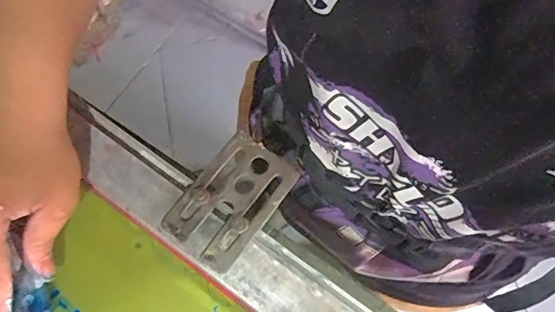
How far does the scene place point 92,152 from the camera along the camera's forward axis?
12.10 inches

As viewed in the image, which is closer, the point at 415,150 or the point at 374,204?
the point at 415,150

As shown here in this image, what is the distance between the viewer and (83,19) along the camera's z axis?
0.296m

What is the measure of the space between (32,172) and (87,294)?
9.1cm

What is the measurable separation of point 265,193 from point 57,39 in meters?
0.155

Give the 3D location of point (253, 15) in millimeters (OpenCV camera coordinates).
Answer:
(-75, -432, 1463)

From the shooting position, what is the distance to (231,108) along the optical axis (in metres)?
1.386

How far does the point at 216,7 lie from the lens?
4.816 ft

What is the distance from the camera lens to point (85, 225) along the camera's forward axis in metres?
0.317

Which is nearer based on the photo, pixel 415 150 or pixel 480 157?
pixel 480 157

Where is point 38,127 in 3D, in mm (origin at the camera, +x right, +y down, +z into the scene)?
(-136, -16, 270)

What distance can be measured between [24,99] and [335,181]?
0.628 ft

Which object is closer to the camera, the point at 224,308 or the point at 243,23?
the point at 224,308

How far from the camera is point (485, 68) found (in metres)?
0.184

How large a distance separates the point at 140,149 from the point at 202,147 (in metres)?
1.028

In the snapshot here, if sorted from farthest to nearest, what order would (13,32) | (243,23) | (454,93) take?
(243,23), (13,32), (454,93)

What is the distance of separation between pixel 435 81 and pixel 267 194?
13.4 cm

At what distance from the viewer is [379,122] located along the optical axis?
0.822 feet

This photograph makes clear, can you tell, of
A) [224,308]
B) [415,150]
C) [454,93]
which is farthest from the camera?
[224,308]

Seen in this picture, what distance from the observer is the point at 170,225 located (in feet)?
0.952

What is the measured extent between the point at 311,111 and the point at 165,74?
1.196 metres

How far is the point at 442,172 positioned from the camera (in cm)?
22.7

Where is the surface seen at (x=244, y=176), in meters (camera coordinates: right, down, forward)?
(-0.021, 0.013, 0.303)
